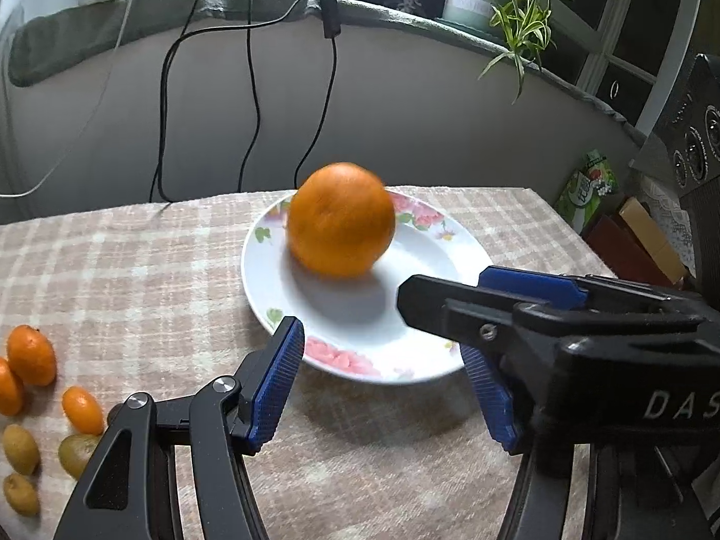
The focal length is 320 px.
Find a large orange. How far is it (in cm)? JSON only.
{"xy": [342, 213], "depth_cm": 18.7}
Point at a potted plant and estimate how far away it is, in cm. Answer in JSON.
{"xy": [498, 0], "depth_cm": 37.6}
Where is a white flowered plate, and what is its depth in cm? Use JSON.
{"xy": [358, 338], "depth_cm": 18.6}
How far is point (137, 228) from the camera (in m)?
0.20
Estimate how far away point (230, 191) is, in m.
0.40
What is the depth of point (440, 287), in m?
0.10
